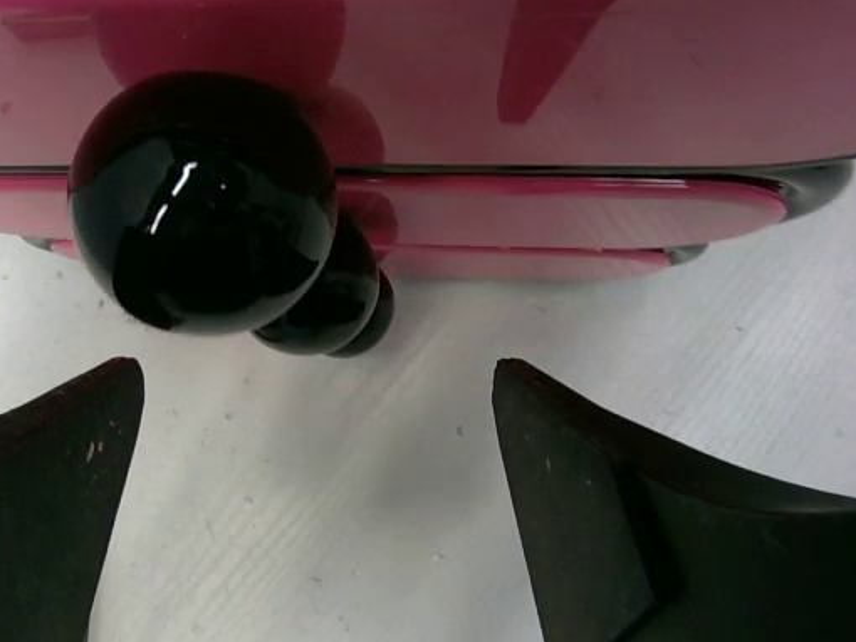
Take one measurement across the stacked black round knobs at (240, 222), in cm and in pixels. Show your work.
Real size ≈ 2.9 cm
Edge pixels: (104, 289), (333, 177)
Apparent size = √((333 − 104)² + (289 − 177)²) = 255 px
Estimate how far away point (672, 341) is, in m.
0.21
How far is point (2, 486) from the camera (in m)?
0.09
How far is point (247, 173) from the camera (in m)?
0.07
